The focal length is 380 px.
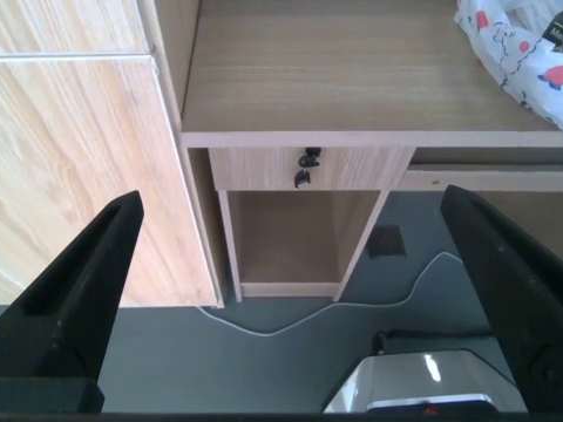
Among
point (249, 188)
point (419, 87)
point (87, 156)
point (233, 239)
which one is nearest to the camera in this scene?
point (87, 156)

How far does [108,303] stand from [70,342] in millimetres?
20

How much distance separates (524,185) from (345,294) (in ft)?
1.964

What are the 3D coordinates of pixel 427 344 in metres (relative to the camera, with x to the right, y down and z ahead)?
(0.392, 0.362, 1.075)

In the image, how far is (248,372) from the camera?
100.3 centimetres

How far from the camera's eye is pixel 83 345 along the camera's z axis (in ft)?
0.278

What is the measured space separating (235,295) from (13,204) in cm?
65.0

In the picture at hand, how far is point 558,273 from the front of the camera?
0.096 meters

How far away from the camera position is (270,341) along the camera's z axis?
1.049 metres

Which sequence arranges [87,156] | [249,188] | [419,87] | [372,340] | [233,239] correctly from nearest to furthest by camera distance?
[87,156] → [419,87] → [249,188] → [233,239] → [372,340]

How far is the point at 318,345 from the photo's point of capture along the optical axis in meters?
1.050

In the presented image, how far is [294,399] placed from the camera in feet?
3.196

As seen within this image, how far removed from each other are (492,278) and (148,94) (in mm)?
417

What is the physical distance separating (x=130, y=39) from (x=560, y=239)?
1.017 m

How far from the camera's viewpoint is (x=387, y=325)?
109.1cm

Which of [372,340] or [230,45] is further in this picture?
[372,340]

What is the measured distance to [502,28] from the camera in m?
0.480

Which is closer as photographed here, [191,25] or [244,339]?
[191,25]

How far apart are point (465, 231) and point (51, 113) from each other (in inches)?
18.91

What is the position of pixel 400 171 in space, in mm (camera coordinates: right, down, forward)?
(178, -58, 601)

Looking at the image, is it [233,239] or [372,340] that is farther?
[372,340]

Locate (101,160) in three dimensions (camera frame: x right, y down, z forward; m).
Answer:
(-0.248, -0.070, 0.520)

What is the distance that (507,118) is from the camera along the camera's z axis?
0.532m
